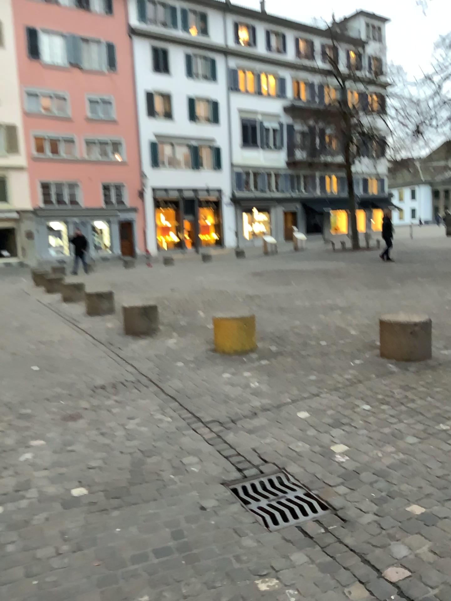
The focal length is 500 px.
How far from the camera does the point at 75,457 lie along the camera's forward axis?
3.07m

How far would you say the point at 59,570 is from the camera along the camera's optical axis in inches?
80.2

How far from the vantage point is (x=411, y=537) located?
2.17 m

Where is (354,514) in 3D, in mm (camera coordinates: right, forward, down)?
(624, 2396, 1056)

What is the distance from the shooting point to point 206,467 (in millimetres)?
2938

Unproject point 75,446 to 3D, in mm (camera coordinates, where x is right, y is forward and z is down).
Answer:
(-966, 3236, 985)

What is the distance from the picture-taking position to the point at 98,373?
487cm

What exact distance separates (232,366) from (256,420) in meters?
1.26

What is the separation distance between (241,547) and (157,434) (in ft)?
4.47

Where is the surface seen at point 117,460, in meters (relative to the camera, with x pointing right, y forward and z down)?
(-0.65, 3.03, 1.01)

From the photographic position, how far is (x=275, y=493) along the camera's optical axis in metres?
2.64

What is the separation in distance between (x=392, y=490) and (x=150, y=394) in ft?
7.49

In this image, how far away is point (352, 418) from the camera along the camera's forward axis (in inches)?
139

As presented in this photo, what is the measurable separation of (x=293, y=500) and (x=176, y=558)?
2.39 feet

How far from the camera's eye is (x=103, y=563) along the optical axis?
6.80 ft

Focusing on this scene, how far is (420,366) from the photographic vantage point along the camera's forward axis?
4.49 metres
